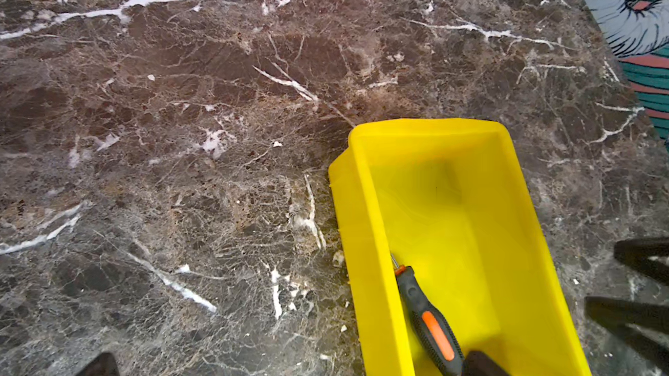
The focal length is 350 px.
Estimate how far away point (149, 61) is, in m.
0.34
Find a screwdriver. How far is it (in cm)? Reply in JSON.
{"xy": [428, 321], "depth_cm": 31.0}
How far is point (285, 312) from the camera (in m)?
0.31
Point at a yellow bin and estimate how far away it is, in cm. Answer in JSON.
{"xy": [428, 186], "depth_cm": 38.9}
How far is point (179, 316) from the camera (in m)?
0.28
